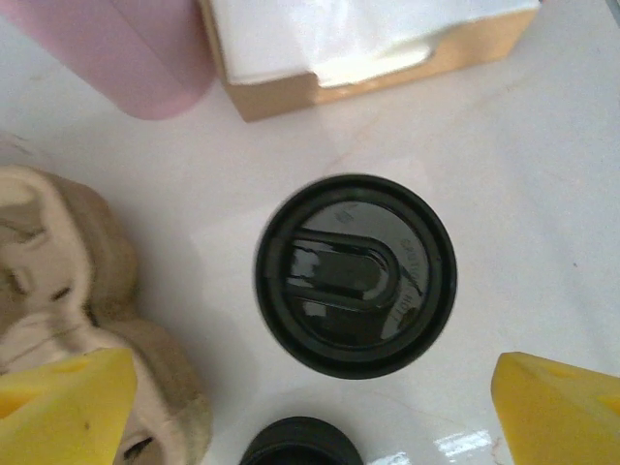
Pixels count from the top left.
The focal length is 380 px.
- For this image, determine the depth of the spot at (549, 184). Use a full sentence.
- The range from the camera to the spot at (549, 184) is 0.27 metres.
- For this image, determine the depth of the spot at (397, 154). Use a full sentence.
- The range from the camera to the spot at (397, 154) is 0.28 metres.
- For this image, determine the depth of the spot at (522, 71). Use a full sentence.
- The range from the camera to the spot at (522, 71) is 0.28 metres.
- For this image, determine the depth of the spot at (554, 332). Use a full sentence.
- The range from the camera to the spot at (554, 332) is 0.26 metres.
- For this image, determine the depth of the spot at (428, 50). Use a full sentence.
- The range from the camera to the spot at (428, 50) is 0.26 metres.
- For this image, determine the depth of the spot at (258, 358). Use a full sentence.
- The range from the camera to the spot at (258, 358) is 0.28 metres.
